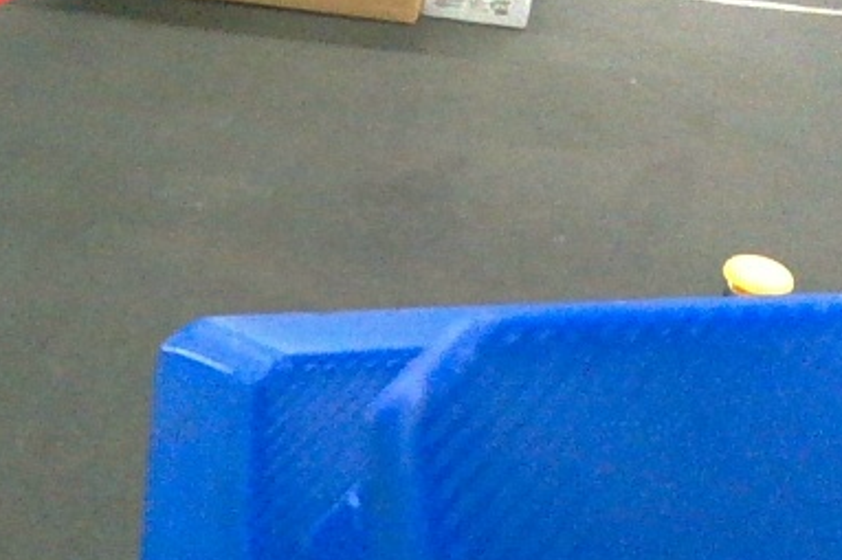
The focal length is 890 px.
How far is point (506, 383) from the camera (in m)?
0.061
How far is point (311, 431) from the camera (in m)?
0.076
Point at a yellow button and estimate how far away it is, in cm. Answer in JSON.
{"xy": [750, 275], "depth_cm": 51.9}
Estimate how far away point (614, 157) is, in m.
0.853
